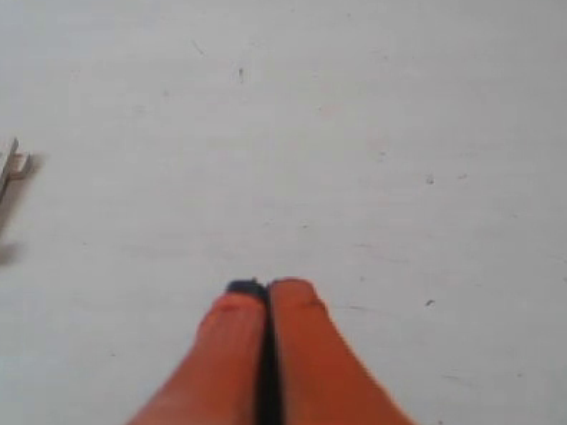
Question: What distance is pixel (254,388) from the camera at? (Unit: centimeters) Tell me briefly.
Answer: Approximately 8.7 cm.

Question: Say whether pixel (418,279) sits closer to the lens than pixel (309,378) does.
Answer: No

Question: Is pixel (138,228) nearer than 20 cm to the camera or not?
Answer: No

